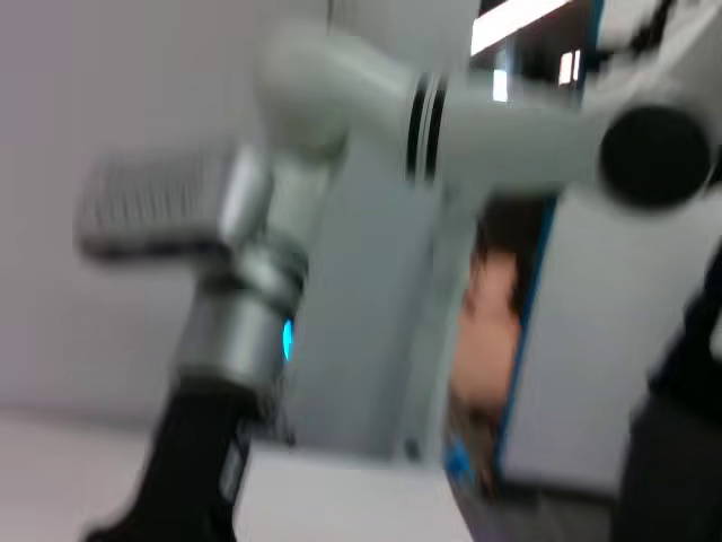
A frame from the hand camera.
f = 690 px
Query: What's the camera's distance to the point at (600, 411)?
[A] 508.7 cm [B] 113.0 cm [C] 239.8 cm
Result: C
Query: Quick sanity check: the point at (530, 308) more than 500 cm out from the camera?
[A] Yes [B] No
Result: B
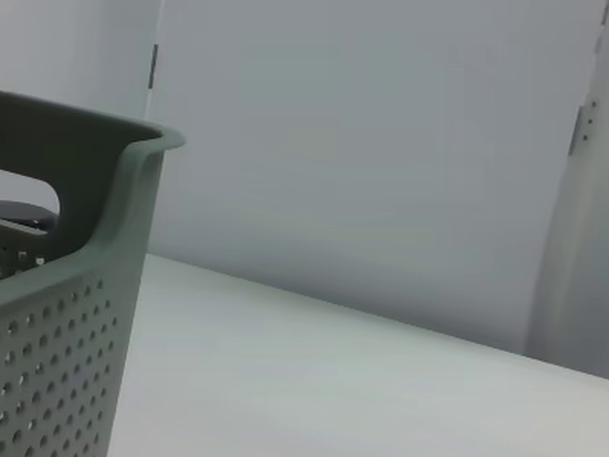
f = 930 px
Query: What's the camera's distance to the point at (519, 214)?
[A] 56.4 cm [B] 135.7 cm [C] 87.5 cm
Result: C
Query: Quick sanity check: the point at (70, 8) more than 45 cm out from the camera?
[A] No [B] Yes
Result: B
